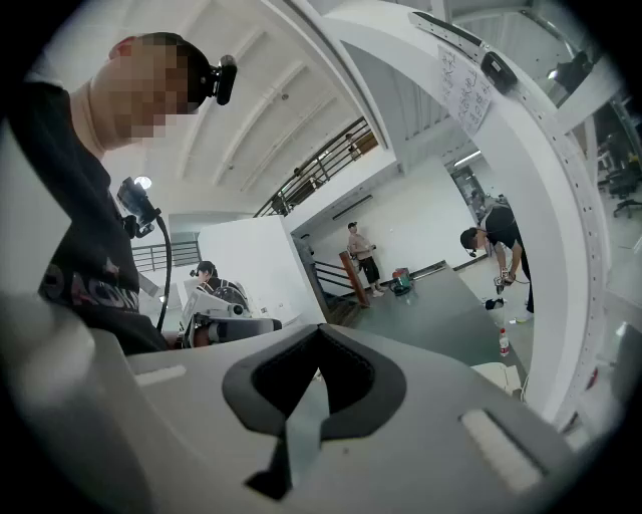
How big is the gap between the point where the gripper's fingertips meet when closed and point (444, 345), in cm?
164.5

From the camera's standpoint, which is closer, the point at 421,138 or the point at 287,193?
the point at 421,138

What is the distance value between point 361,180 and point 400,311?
2502 millimetres

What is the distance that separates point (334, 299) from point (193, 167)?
22.543ft

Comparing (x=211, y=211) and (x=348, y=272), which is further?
(x=211, y=211)

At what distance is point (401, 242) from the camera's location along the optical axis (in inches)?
140.13

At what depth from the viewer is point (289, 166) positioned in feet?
19.757

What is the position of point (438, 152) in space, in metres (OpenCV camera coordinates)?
(2.981, -2.588, 2.850)

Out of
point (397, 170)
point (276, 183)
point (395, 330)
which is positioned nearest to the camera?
point (395, 330)

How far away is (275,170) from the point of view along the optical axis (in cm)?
600.2

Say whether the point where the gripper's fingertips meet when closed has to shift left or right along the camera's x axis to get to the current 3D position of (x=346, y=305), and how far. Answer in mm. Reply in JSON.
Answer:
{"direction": "right", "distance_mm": 549}

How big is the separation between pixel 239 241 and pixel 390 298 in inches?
125.40

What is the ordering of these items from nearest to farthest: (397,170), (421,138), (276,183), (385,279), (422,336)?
(422,336) → (421,138) → (397,170) → (385,279) → (276,183)

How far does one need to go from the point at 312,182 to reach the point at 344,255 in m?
1.970

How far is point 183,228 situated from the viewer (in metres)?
4.529

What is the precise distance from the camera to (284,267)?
203.7 cm

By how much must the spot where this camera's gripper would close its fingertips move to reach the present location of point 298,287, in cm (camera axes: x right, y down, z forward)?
(-29.3, 38.7, 184.4)

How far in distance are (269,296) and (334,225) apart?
113.76 inches

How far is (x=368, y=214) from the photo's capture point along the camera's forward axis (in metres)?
3.877

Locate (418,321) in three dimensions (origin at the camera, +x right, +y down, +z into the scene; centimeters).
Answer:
(123.9, 86.1, 164.8)

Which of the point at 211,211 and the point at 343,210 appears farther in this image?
the point at 211,211

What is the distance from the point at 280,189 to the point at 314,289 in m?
3.370

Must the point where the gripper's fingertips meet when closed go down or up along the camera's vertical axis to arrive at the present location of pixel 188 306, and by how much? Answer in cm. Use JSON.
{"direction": "down", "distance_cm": 3.6}

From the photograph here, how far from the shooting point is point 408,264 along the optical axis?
11.582 ft

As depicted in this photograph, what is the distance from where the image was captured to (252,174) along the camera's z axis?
19.197ft

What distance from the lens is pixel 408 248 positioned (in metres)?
3.492

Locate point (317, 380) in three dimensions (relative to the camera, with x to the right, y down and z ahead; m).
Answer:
(-0.044, 1.466, 1.457)
